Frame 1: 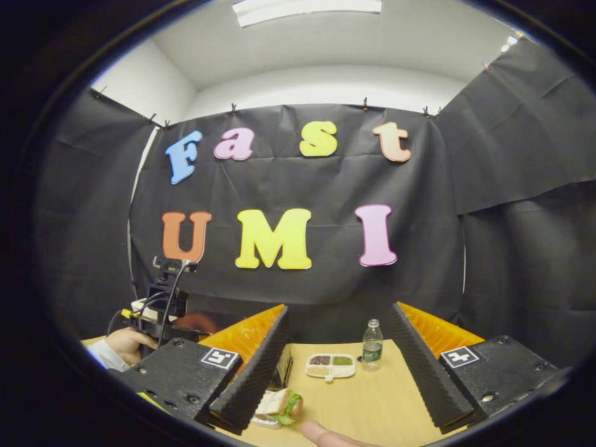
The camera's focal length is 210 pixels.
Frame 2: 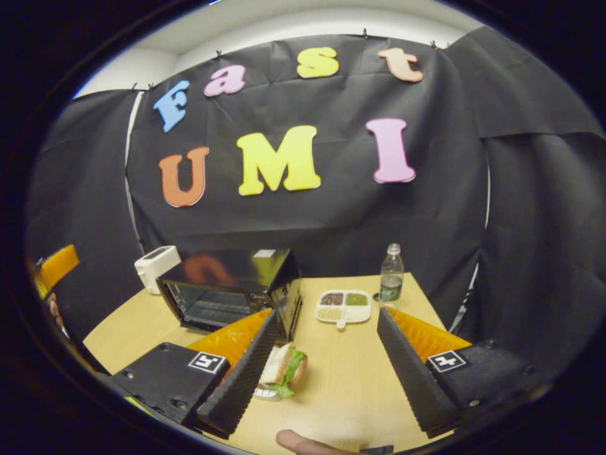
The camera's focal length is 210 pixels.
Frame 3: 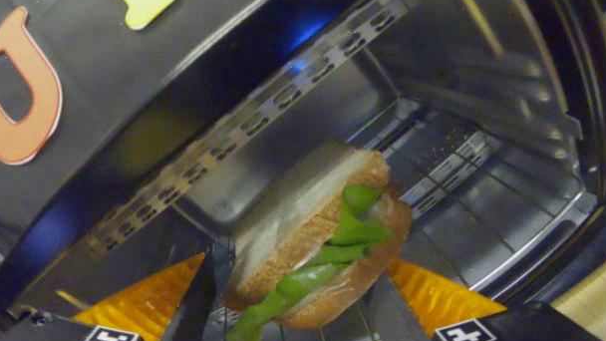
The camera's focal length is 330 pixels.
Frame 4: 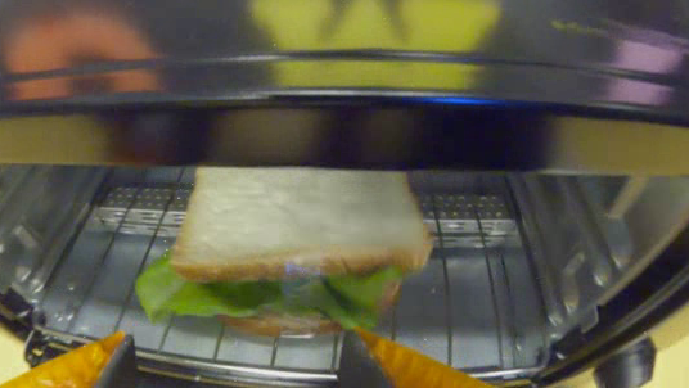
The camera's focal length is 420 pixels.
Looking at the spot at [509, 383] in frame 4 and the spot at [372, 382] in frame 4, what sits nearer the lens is the spot at [372, 382] in frame 4.
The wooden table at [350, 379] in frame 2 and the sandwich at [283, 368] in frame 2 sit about 19.0 cm from each other.
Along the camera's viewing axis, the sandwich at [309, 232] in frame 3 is 10.9 cm out.
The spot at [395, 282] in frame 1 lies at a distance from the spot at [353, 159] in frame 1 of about 69.0 cm.
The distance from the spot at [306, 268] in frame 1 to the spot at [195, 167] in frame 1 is 87.2 cm.
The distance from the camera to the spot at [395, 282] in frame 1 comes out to 79.5 cm.
